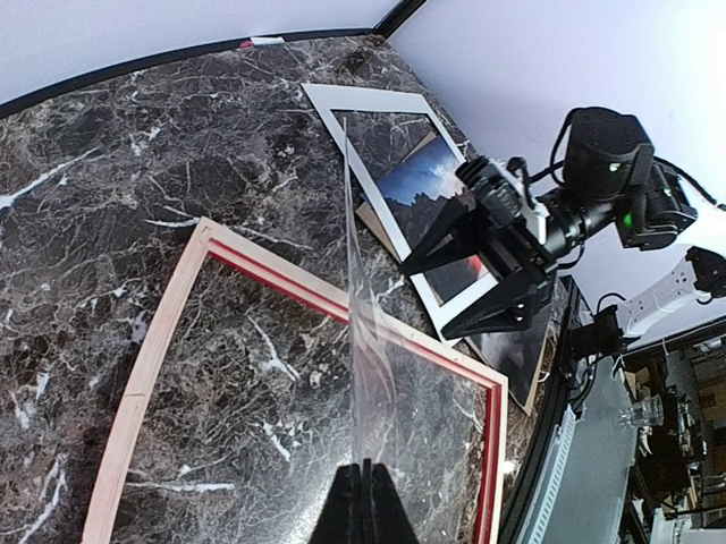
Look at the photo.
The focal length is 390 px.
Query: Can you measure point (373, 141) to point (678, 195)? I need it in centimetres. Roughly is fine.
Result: 40 centimeters
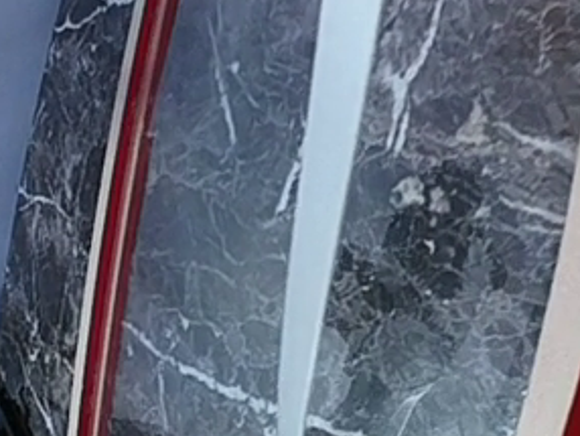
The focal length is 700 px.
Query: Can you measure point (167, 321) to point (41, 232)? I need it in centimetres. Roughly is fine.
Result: 25 centimeters
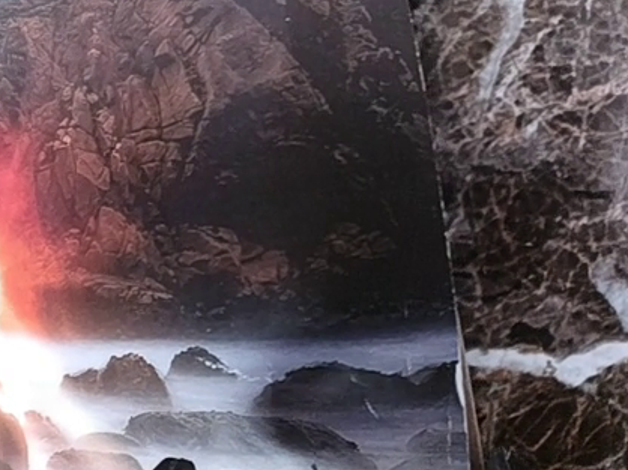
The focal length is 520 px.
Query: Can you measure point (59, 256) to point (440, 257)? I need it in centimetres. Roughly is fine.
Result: 10 centimeters
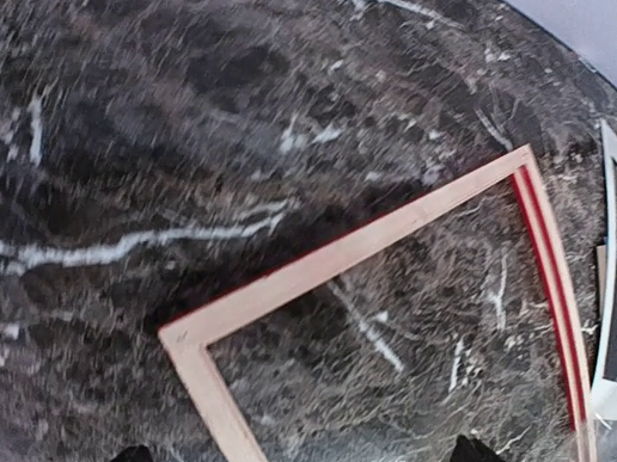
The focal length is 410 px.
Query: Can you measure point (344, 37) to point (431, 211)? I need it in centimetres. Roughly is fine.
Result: 14 centimeters
